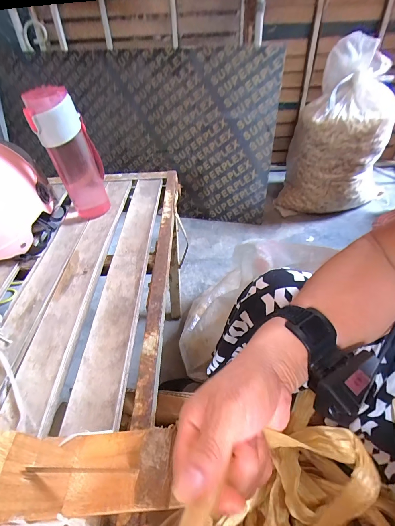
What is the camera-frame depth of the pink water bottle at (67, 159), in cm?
51.1
